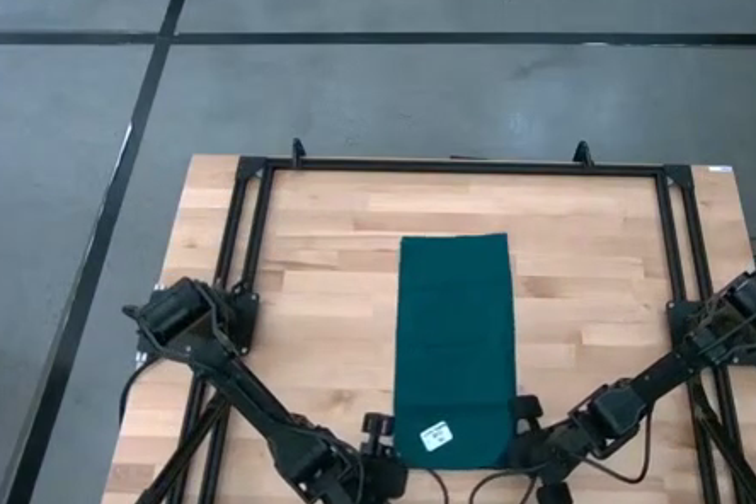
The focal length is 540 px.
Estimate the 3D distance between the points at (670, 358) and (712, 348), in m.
0.056
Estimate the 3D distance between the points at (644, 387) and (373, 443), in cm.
42.5
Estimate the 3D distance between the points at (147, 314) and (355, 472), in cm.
36.3
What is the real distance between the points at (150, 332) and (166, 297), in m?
0.047
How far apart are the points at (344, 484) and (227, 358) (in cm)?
24.2
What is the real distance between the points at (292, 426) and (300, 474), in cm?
6.5
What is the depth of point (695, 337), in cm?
67.3
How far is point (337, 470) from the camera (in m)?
0.730
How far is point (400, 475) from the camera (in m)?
0.800
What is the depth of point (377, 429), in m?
0.864
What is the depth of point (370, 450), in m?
0.865
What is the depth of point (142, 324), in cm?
66.1
